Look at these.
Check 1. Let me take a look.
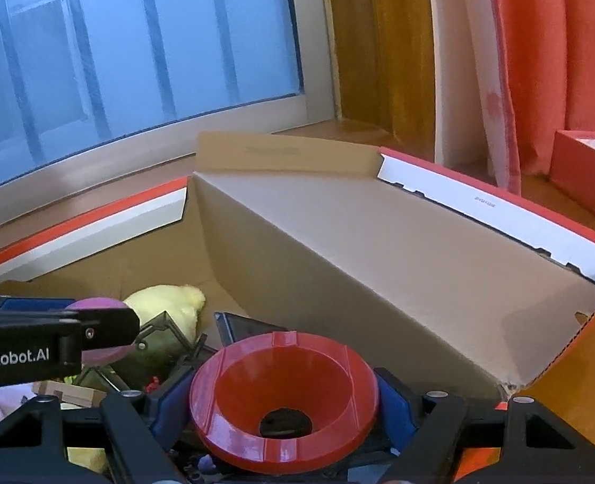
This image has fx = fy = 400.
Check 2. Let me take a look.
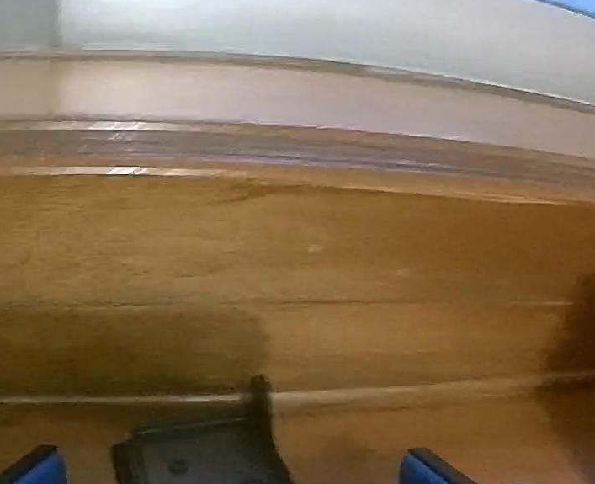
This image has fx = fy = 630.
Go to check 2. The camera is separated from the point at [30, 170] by 15.4 cm.
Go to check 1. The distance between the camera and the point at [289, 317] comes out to 27.3 cm.
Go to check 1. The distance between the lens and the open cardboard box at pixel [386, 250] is 23.3 cm.
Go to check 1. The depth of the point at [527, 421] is 7.4 cm.
